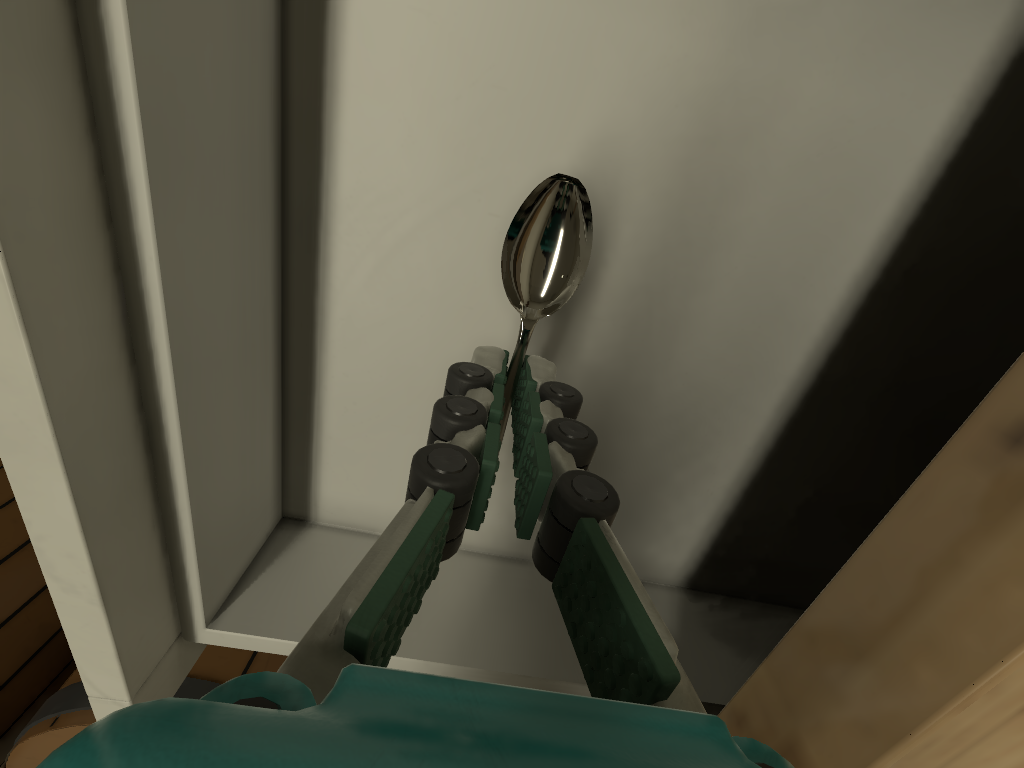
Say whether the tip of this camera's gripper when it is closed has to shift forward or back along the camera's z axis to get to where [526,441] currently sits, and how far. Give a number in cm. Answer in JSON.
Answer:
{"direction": "back", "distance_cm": 2.8}

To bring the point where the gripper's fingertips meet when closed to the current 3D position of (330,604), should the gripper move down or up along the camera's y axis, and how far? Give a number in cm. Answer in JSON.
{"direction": "down", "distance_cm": 2.9}

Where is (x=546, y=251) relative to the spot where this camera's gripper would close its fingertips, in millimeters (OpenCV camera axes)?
(13, -51, -6)

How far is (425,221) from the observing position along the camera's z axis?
19.4 centimetres

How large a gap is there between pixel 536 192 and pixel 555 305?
0.119 ft

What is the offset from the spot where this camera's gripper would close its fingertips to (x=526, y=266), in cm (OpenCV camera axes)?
(0.6, -4.6, -0.5)

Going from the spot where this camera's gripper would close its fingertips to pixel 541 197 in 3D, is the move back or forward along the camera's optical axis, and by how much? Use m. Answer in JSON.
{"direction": "back", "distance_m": 0.018}

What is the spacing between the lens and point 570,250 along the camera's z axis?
0.463 feet

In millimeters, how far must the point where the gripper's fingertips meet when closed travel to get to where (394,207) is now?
109

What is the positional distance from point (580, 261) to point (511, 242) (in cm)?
2.4

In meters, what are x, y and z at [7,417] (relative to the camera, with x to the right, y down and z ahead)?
(-0.141, 0.009, 0.117)

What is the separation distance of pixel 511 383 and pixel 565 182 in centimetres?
7.0

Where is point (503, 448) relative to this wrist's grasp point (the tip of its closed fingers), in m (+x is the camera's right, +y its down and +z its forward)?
(-0.004, 0.033, 0.100)

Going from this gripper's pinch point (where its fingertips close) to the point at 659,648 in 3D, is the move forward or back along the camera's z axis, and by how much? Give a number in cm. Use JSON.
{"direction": "back", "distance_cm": 8.5}

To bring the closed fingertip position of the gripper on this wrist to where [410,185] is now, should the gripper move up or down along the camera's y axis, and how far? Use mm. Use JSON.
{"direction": "up", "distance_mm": 94}

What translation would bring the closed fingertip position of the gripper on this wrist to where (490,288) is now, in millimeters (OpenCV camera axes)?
(-10, -52, 58)

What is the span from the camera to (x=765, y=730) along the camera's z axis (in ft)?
0.492

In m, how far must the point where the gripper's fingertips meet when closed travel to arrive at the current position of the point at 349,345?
0.114

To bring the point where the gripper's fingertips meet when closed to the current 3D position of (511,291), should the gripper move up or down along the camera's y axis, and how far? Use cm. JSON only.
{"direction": "up", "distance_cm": 3.7}

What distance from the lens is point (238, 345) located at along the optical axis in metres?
0.181
